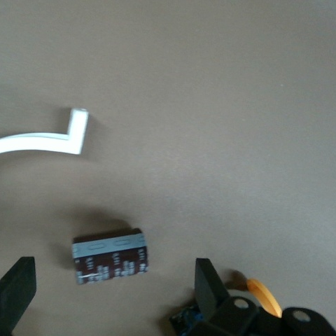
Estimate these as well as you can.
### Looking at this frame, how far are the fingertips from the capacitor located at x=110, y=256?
0.011 meters

